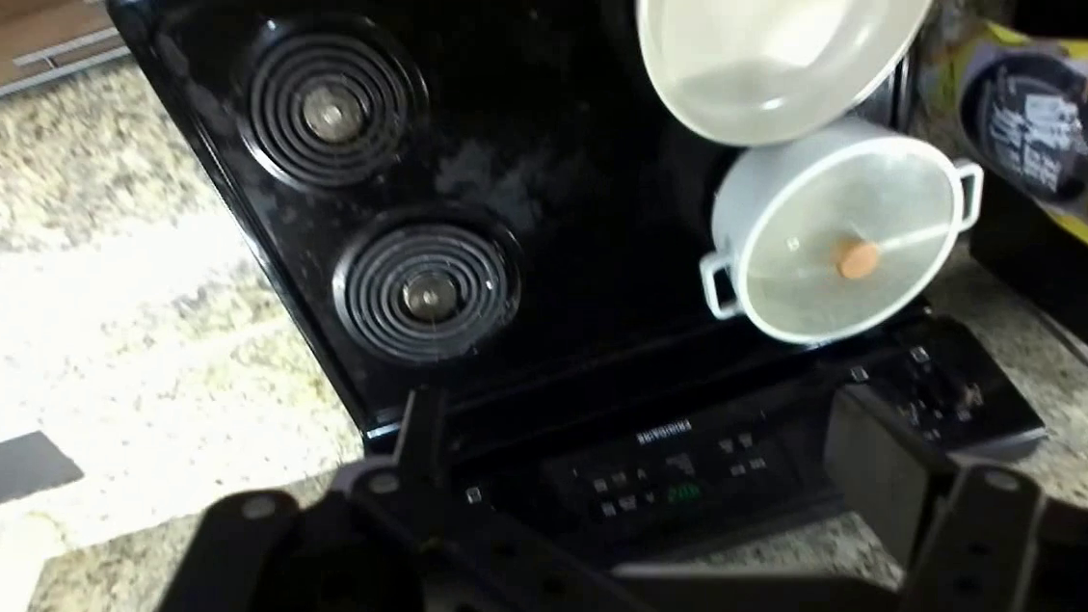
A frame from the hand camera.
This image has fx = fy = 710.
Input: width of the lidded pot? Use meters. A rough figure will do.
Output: Approximately 0.26 m
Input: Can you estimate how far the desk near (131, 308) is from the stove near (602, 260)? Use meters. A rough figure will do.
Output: Approximately 0.57 m
